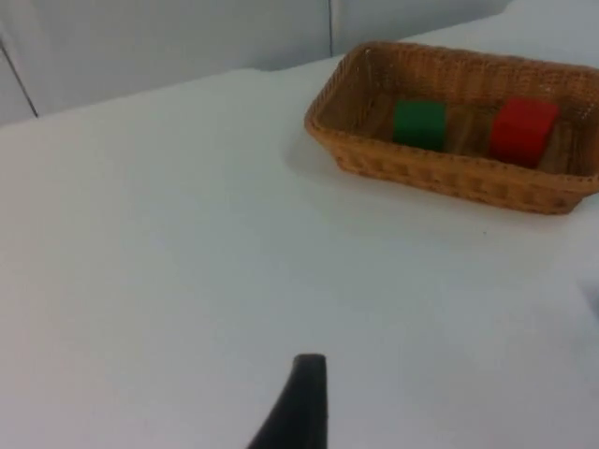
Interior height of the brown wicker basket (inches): 2.1
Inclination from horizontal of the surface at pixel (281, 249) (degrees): 0
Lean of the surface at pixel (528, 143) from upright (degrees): 1
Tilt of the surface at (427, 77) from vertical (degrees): 18
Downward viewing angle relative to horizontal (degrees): 46
